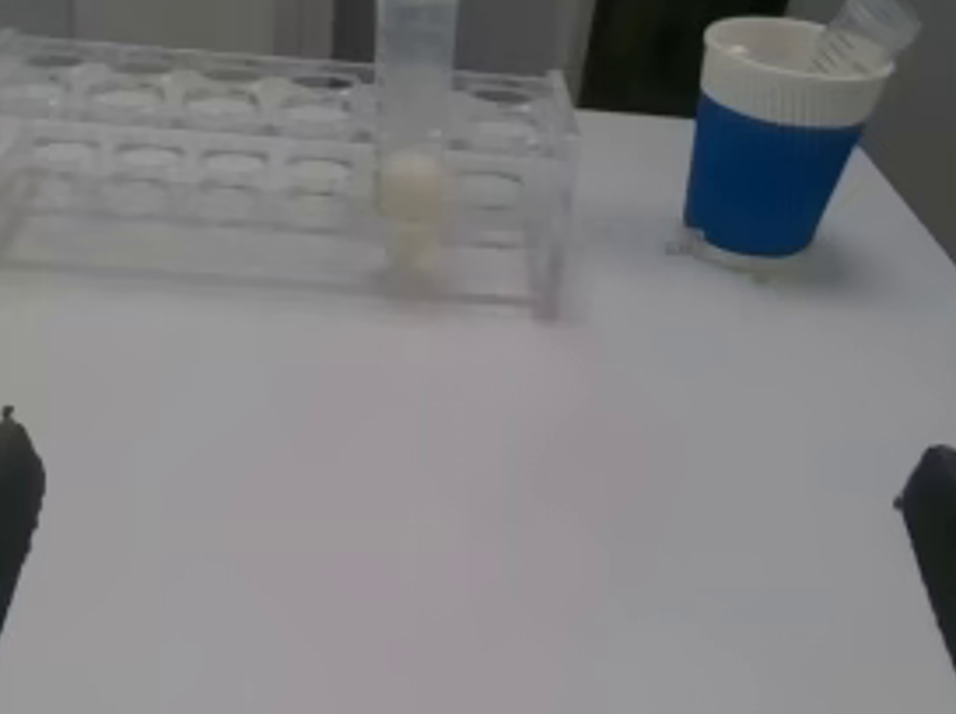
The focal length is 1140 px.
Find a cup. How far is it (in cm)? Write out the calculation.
Location: (786, 110)
Endpoints: (774, 255), (801, 23)
Size in the image = sqrt((801 - 774)**2 + (255 - 23)**2) = 234 px
True size ~ 10.1 cm
Depth = focal length * true size / size in the image = 1140 * 10.1 / 234 = 49.2 cm
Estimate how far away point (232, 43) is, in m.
1.10
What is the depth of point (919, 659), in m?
0.32
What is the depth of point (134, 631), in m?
0.31
